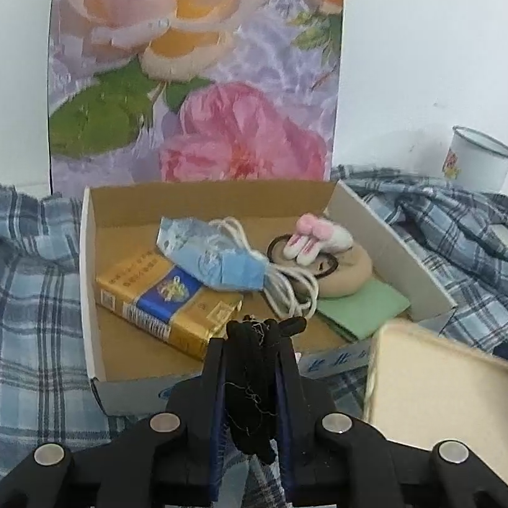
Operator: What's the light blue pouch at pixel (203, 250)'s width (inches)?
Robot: About 1.4 in, judging by the image.
